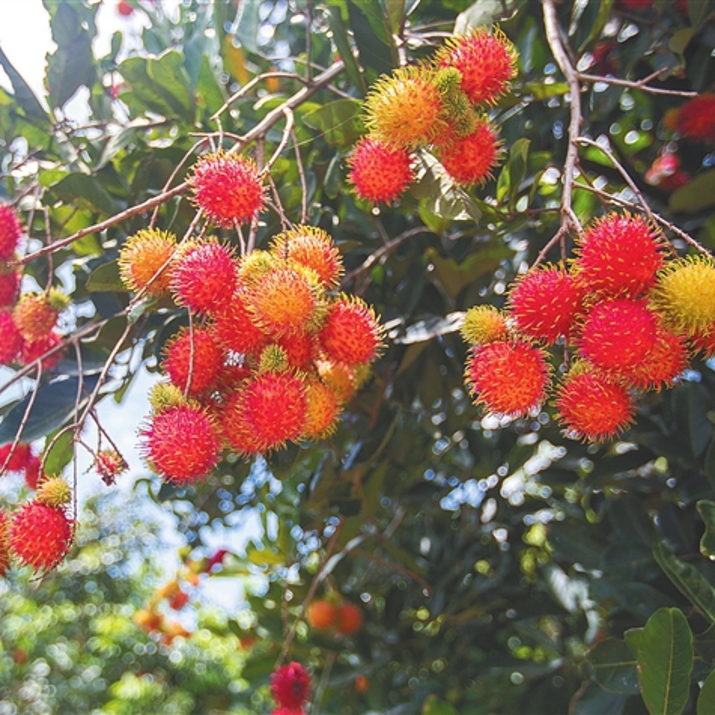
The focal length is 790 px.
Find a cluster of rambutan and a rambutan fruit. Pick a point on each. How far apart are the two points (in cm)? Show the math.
Cluster of rambutan: at (610, 328), depth ≈ 39.2 cm
Rambutan fruit: at (619, 256), depth ≈ 40.0 cm
Difference in the image plane ≈ 3.8 cm
Depth difference = 40.0 - 39.2 = 0.8 cm
Total distance = √(difference in the image plane² + depth difference²) = √(3.8² + 0.8²) = 3.9 cm
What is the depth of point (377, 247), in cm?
66.2
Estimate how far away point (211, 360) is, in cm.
47.5
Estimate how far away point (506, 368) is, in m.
0.416
